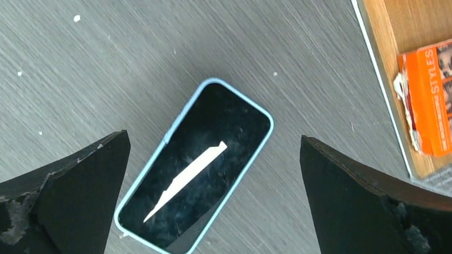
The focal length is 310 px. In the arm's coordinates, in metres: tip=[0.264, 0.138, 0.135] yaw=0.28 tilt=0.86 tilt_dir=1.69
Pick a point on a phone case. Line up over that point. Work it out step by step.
Phone case: pixel (213, 80)
Spot straight below the gripper: (190, 121)
Gap right in the picture ≈ 0.020 m
Gap up in the picture ≈ 0.035 m
Picture right, in the arm's axes = (cos(yaw), sin(yaw)) = (cos(0.28), sin(0.28)) = (0.961, 0.276)
Picture up, in the arm's axes = (-sin(yaw), cos(yaw)) = (-0.276, 0.961)
Move = gap right × picture right + gap up × picture up = 0.020 × (0.961, 0.276) + 0.035 × (-0.276, 0.961) = (0.010, 0.039) m
Target = tip + move = (0.264, 0.138) + (0.010, 0.039) = (0.274, 0.177) m
Length of the move = √(0.010² + 0.039²) = 0.040 m
Lined up already (within 0.02 m)? 0.040 ≥ 0.02, so no
